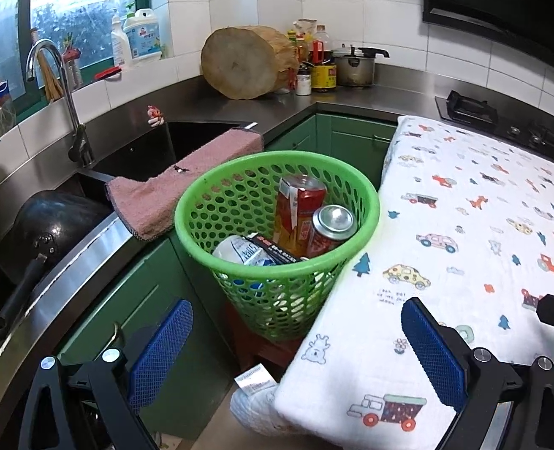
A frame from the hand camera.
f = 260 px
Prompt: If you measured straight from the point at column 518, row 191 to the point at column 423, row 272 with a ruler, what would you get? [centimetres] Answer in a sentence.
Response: A straight line from the point at column 518, row 191 to the point at column 423, row 272 would be 33.7 centimeters long.

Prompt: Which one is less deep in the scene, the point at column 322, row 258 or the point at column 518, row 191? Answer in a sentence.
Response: Of the point at column 322, row 258 and the point at column 518, row 191, nearest the camera position is the point at column 322, row 258.

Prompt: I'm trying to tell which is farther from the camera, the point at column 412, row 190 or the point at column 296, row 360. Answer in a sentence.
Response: Depth comparison of the point at column 412, row 190 and the point at column 296, row 360: the farther is the point at column 412, row 190.

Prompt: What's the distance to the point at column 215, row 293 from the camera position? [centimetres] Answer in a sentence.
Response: The distance between the lens and the point at column 215, row 293 is 56.7 centimeters.

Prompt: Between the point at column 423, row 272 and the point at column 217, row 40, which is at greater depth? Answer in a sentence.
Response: Seen from the camera, of the point at column 423, row 272 and the point at column 217, row 40 the further one is the point at column 217, row 40.

